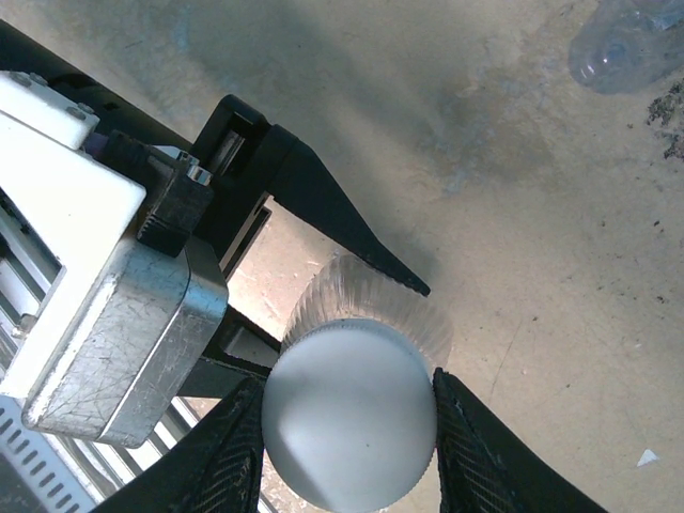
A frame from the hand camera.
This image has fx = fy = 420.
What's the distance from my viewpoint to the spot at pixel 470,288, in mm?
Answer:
About 288 mm
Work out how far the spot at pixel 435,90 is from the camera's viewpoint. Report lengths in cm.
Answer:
About 28.4 cm
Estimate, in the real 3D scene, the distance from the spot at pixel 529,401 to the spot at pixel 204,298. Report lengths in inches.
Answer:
About 10.6 in
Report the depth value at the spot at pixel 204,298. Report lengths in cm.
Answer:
About 8.9 cm
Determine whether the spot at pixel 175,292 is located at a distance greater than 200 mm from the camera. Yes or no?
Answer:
No
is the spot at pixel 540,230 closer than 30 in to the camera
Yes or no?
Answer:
Yes
